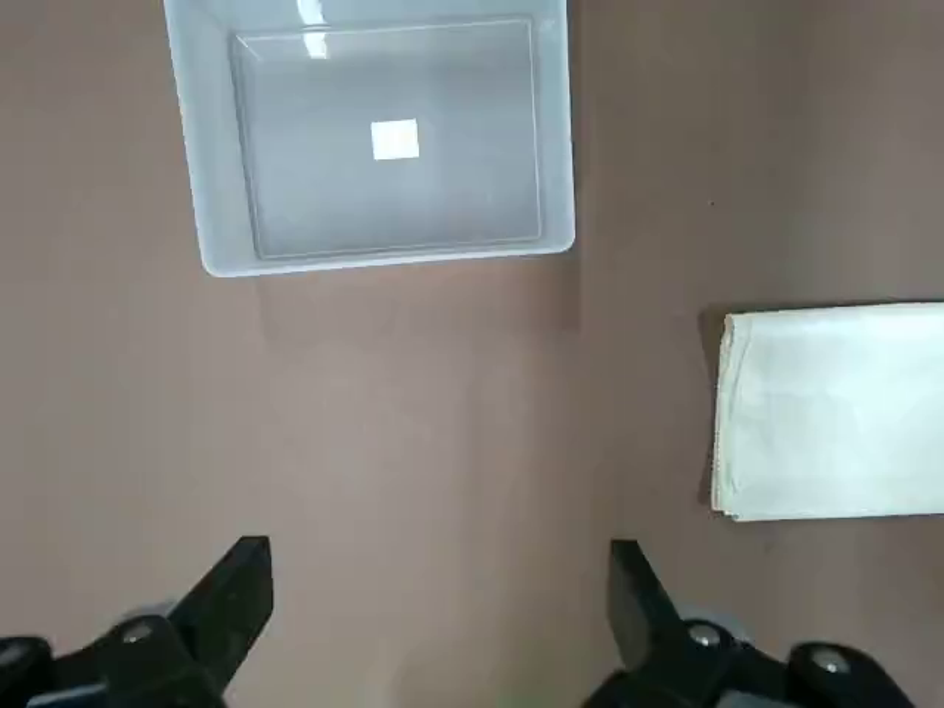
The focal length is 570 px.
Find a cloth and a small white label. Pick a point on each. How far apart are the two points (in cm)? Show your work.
Cloth: at (831, 416), depth ≈ 62.4 cm
Small white label: at (394, 136), depth ≈ 57.1 cm
Gap across the image ≈ 55.2 cm
Depth gap = 62.4 - 57.1 = 5.3 cm
Distance = √(gap across the image² + depth gap²) = √(55.2² + 5.3²) = 55.5 cm
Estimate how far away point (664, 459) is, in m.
0.64
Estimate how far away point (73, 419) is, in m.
0.61
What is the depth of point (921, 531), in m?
0.66
